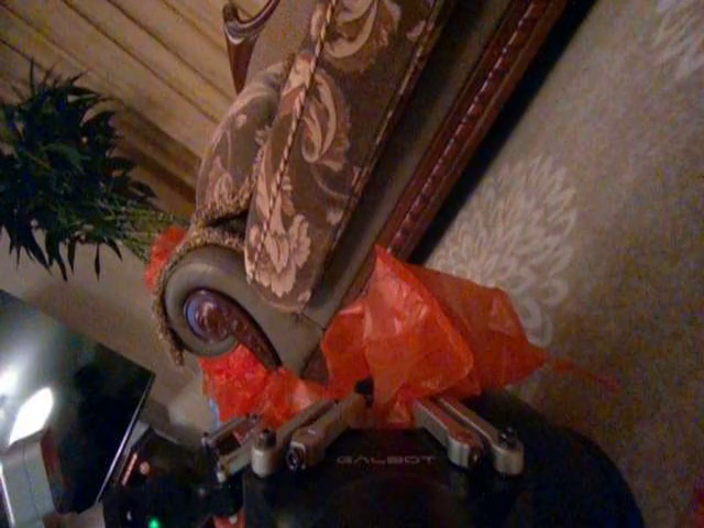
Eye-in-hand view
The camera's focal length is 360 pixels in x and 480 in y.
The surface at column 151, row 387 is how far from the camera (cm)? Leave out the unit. 217.2
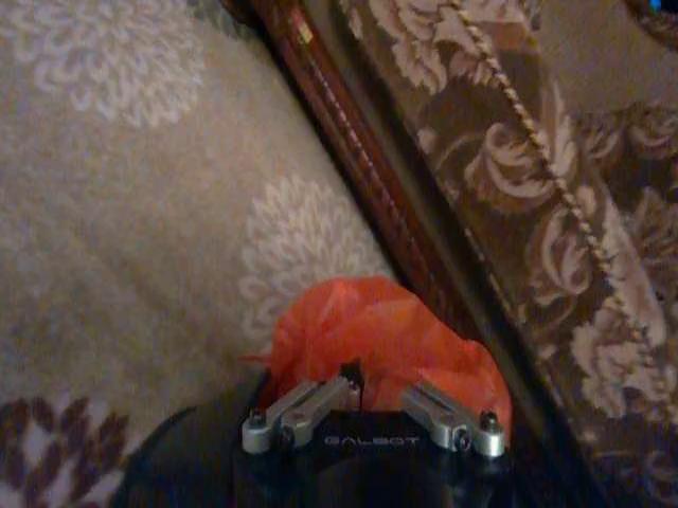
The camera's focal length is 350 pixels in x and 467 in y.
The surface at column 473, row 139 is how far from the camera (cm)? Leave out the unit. 58.9
